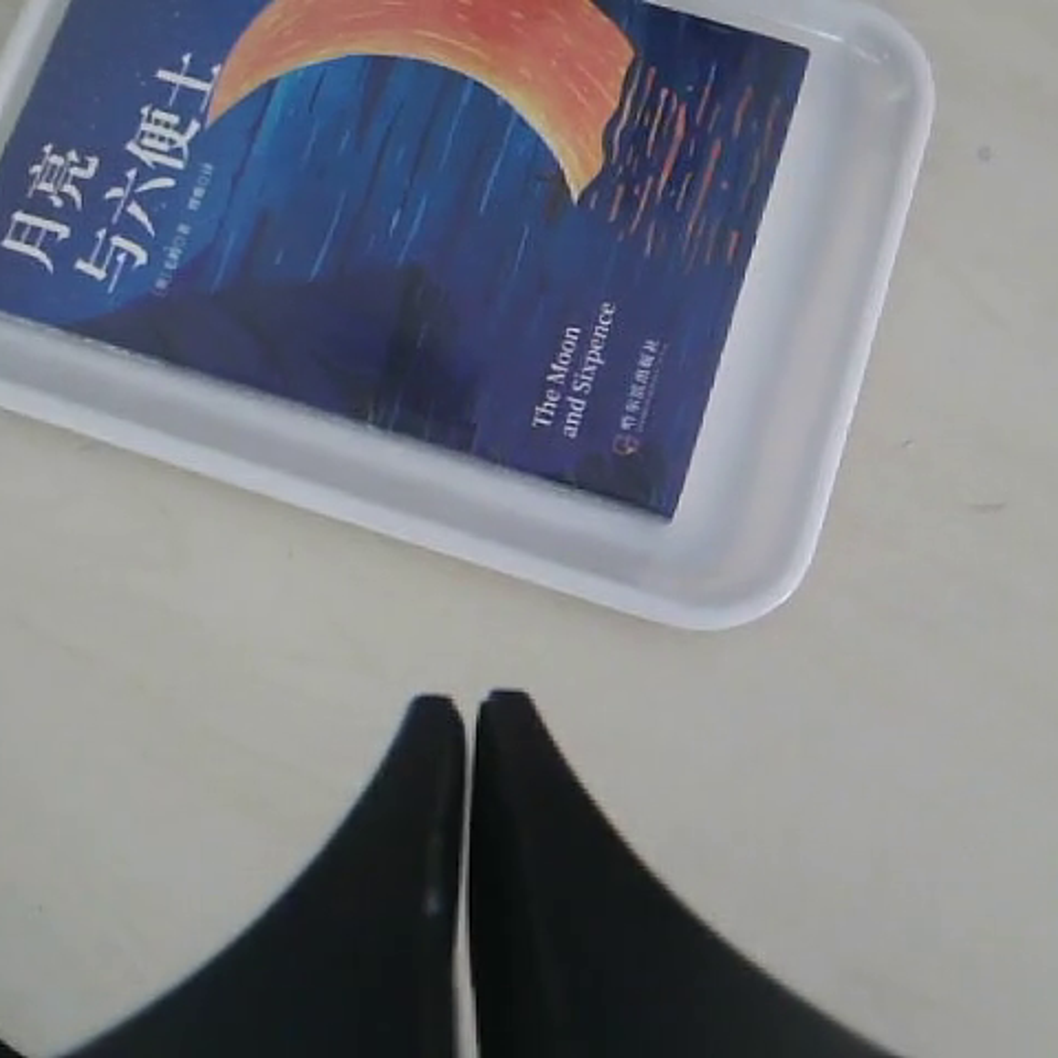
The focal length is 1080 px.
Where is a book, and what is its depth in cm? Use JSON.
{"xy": [455, 225], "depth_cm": 30.9}
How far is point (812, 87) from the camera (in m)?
0.325
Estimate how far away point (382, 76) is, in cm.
32.0
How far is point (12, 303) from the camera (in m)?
0.308
